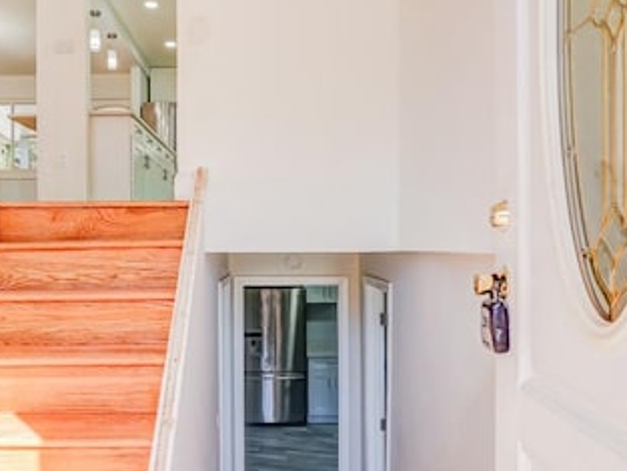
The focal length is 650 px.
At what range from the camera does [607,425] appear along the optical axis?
34.9 inches

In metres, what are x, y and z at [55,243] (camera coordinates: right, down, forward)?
(-1.13, 0.04, 2.74)

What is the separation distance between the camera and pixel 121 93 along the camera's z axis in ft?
26.9

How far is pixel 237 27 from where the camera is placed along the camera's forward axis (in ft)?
10.5

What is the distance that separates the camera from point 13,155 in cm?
839

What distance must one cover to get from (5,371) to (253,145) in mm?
1621

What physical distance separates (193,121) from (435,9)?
127cm

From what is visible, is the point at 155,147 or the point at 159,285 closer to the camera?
the point at 159,285

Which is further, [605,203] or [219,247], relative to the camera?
[219,247]

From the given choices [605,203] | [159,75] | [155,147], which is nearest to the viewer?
[605,203]

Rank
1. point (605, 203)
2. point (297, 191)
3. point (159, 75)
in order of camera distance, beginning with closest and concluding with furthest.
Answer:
point (605, 203) < point (297, 191) < point (159, 75)

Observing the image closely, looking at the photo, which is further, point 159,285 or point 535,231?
point 159,285

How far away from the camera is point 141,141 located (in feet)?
19.2

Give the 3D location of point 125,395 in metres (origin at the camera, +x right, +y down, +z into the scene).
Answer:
(-0.63, 0.53, 2.09)

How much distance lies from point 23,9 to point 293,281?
3918 mm

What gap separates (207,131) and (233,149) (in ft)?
0.52

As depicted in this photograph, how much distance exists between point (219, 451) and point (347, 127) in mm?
2017

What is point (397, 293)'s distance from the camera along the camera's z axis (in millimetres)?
3540

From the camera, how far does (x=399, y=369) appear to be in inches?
140

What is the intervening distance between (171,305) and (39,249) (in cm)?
69

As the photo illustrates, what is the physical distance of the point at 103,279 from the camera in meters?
2.66

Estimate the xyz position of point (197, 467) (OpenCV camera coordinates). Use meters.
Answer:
(-0.46, 0.91, 2.47)

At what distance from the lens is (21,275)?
8.61 ft
